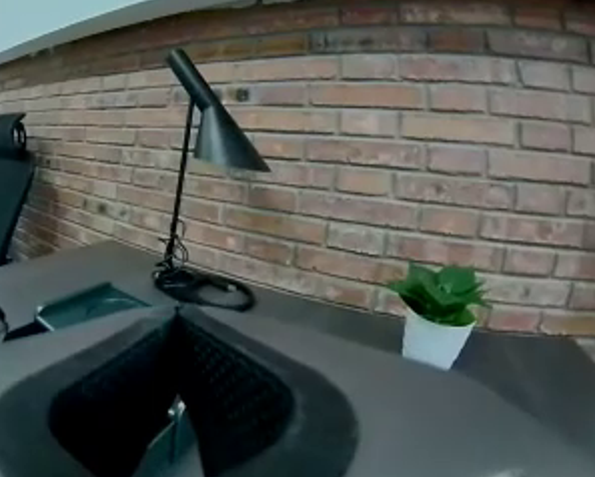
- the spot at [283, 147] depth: 68.1 cm.
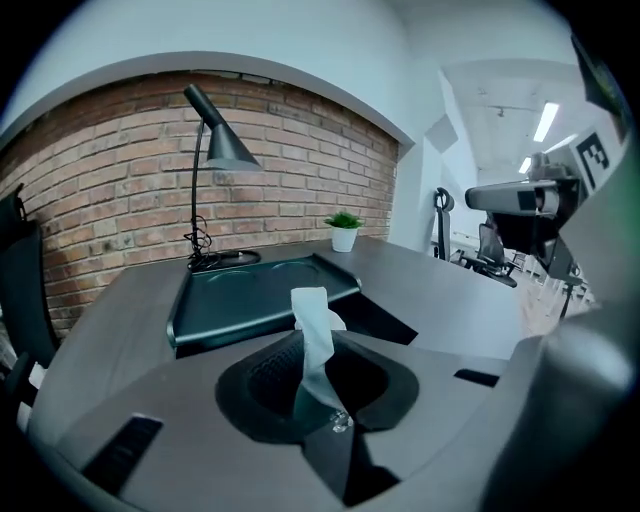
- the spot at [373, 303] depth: 20.0 cm.
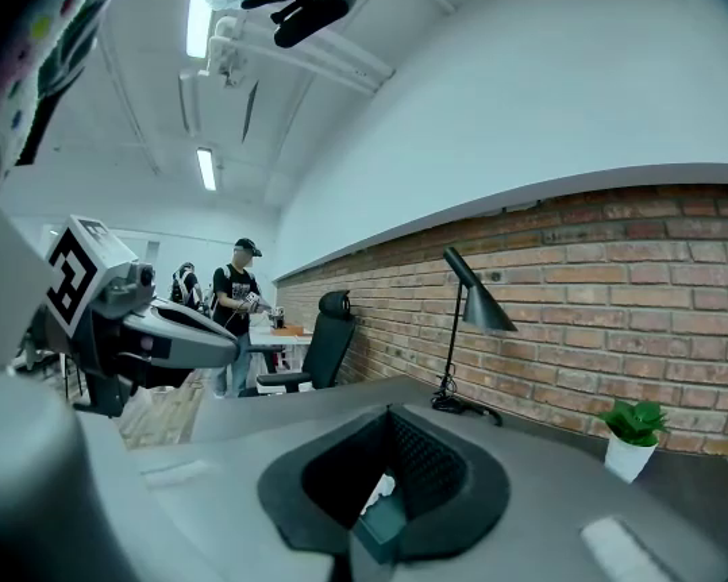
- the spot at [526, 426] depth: 40.9 cm.
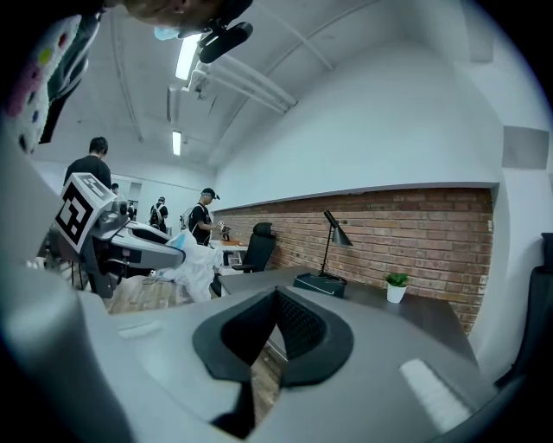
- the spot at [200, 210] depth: 173.5 cm.
